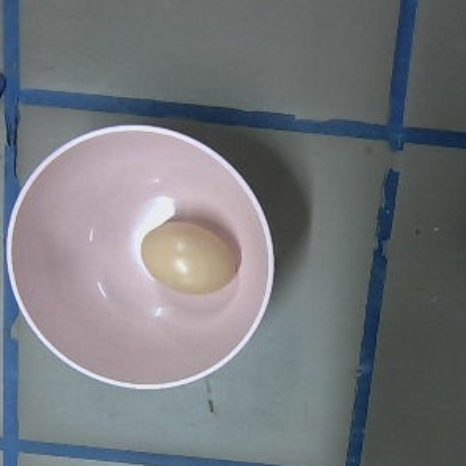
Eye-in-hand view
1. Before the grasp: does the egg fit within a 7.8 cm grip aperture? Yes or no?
Yes.
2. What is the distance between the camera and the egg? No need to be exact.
44 cm.
